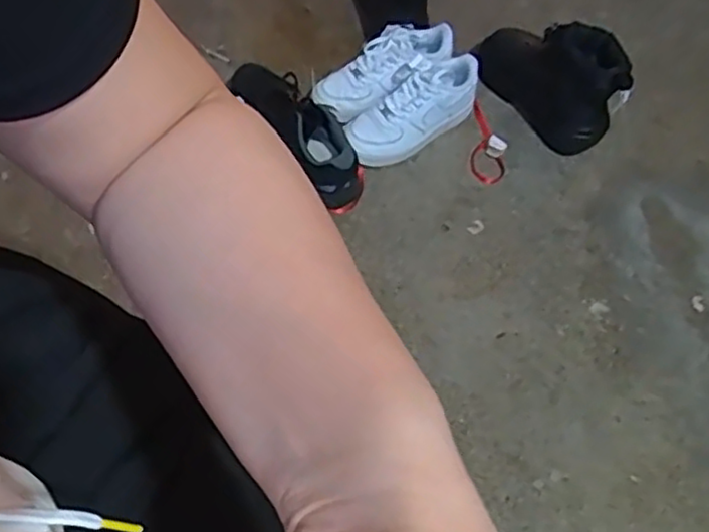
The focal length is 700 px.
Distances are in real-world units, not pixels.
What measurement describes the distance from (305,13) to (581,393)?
33.86 inches

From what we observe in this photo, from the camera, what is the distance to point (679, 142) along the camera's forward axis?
52.21 inches

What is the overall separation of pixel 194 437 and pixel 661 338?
0.917 meters

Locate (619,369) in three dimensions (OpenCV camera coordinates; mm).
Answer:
(395, 157, 1059)

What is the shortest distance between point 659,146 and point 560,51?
0.273 metres

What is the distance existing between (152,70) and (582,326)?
94.0 centimetres

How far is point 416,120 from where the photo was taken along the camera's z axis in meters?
1.181

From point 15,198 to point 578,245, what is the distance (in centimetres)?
91.6

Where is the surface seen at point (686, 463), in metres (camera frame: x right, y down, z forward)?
(0.467, 0.280, 0.994)

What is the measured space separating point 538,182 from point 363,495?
1.129 meters

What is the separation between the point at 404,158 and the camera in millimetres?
1197

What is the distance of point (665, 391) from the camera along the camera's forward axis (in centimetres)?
106.1

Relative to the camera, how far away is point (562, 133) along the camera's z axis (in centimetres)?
124.5

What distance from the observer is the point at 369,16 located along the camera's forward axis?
130.4cm

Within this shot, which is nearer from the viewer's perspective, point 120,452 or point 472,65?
point 120,452

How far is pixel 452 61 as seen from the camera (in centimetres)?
119.3

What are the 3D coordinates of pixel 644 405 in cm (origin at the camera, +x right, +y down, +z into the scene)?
(42.4, 20.6, 103.5)

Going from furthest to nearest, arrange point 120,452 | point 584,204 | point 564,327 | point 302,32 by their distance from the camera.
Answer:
1. point 302,32
2. point 584,204
3. point 564,327
4. point 120,452

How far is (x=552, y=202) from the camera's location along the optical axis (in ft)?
3.971

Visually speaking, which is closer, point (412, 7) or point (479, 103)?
point (412, 7)

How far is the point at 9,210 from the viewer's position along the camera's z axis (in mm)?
1077

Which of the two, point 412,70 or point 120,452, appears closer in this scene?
point 120,452

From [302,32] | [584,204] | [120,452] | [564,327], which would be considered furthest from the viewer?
[302,32]
